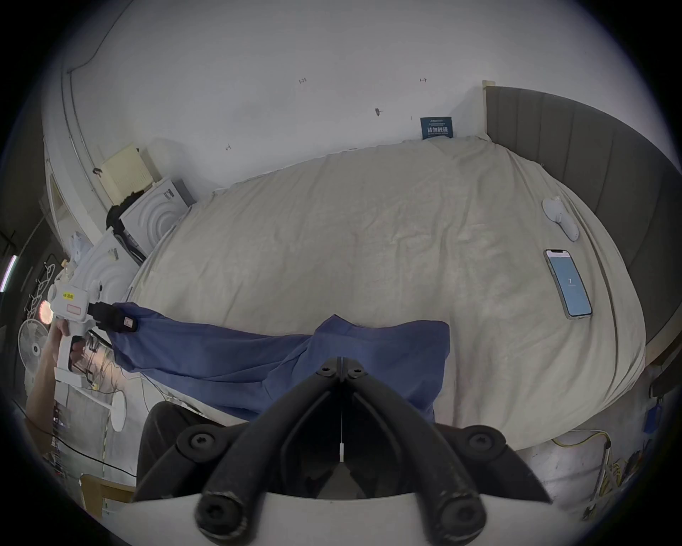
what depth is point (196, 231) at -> about 767 mm
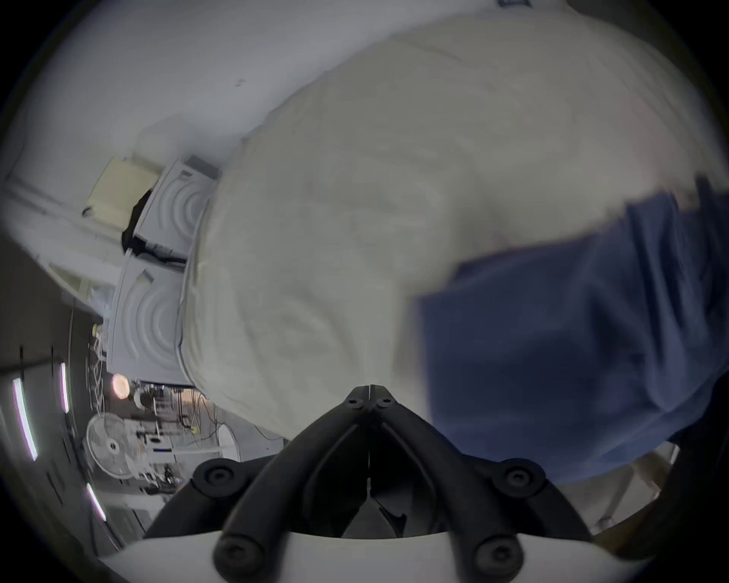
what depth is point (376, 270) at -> about 171 mm
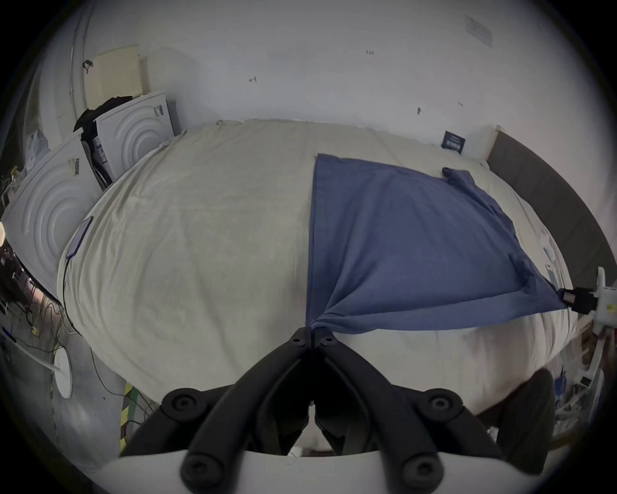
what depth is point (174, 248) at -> about 251 mm
